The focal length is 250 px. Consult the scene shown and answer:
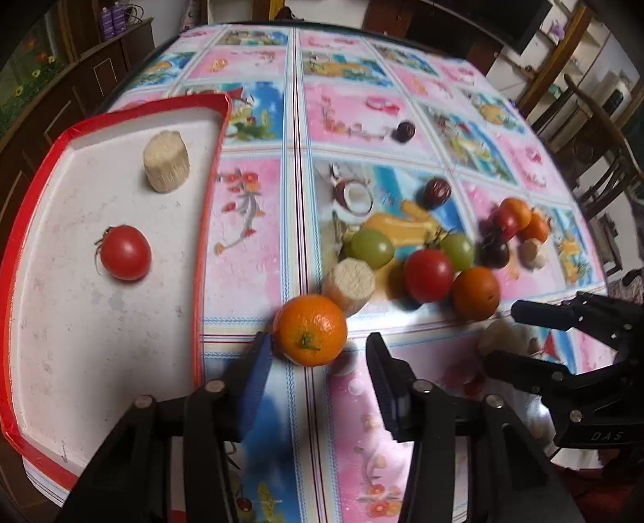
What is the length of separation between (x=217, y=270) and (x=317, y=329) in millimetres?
72

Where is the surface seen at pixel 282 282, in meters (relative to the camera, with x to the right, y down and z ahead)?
(-0.022, 0.012, 0.141)

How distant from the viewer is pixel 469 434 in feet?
0.194

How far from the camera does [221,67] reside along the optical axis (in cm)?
24.3

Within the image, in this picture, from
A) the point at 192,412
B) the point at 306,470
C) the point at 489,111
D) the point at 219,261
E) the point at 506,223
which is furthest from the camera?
the point at 489,111

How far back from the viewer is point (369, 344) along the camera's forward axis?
0.365 feet

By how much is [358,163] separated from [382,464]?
8.30 inches

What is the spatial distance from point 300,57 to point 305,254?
323 mm

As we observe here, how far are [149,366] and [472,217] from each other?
0.863ft

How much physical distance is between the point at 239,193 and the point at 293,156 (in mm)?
53

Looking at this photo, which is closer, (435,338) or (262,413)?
(262,413)

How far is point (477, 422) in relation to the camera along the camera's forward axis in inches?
2.30

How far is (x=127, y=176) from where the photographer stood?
15.0 centimetres

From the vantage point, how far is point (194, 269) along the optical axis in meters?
0.133

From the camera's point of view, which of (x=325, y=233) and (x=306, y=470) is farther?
(x=325, y=233)

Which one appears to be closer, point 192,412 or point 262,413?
point 192,412

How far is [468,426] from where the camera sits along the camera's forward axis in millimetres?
59

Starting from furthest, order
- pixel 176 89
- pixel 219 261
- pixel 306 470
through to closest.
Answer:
pixel 176 89 → pixel 219 261 → pixel 306 470

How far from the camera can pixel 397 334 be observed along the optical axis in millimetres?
140

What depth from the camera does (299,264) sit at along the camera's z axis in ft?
0.483

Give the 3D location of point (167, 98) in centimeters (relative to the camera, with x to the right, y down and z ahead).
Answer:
(-13.4, -14.6, 15.7)

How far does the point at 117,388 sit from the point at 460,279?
21.6cm

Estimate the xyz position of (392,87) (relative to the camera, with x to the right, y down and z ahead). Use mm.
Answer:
(96, -237, 275)
